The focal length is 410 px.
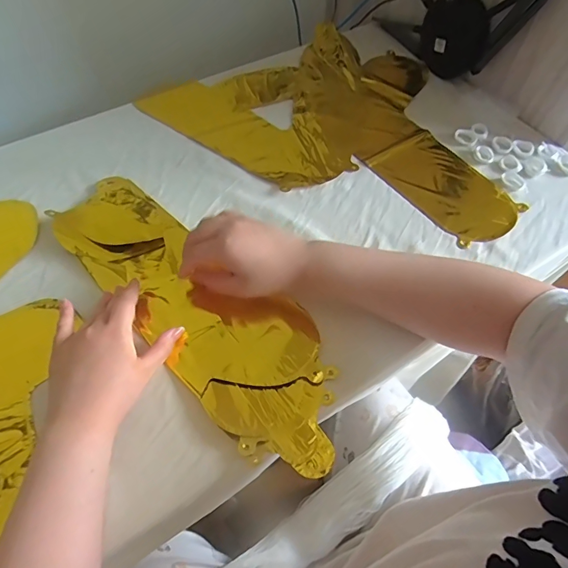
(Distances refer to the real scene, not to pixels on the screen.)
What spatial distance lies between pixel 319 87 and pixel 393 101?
0.416ft

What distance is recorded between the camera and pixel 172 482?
361mm

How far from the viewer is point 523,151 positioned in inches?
23.37

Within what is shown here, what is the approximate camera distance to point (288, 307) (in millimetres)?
464

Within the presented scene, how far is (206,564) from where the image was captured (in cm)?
51.5

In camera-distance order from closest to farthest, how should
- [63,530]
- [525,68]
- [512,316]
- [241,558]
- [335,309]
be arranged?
[63,530]
[512,316]
[335,309]
[241,558]
[525,68]

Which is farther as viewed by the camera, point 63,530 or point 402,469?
point 402,469

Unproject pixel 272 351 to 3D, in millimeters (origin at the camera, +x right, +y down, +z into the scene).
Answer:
(-12, 70, 425)

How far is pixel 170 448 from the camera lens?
1.228 feet

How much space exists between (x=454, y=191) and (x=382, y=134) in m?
0.14

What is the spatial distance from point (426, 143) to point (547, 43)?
195 millimetres

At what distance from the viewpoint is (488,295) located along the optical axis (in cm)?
38.0

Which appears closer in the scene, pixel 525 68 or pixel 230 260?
pixel 230 260

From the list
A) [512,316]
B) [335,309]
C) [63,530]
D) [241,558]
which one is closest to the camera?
[63,530]

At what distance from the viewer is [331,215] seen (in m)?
0.53

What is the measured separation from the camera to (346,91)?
2.238 feet

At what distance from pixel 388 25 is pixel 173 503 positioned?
33.53 inches

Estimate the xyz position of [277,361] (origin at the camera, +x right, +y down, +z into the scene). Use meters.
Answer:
(-0.007, 0.080, 0.420)

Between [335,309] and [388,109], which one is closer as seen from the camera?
[335,309]

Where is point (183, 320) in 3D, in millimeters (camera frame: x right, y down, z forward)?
(-111, 40, 453)

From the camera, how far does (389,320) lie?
423 millimetres

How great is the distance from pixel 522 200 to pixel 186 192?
0.45 m

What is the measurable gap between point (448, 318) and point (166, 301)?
0.991 feet
